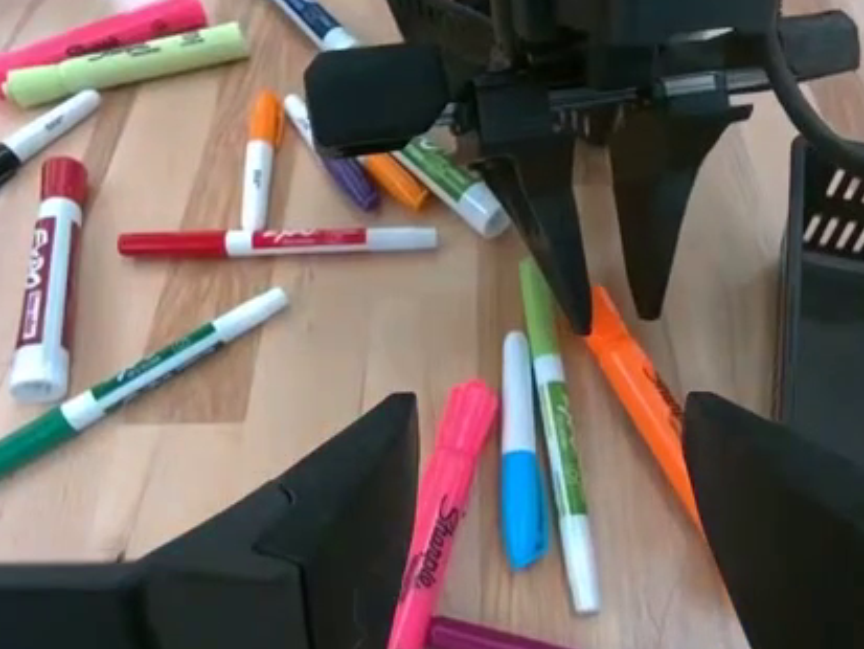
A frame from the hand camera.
1. Scanning the picture right to left like Arabic text, which would you reach first, the green marker at <63, 421> or the light-blue marker at <519, 472>?
the light-blue marker
2. If you trim the photo inward from its left edge, which gets cut off first, the light-blue marker at <519, 472> or the green marker at <63, 421>?
the green marker
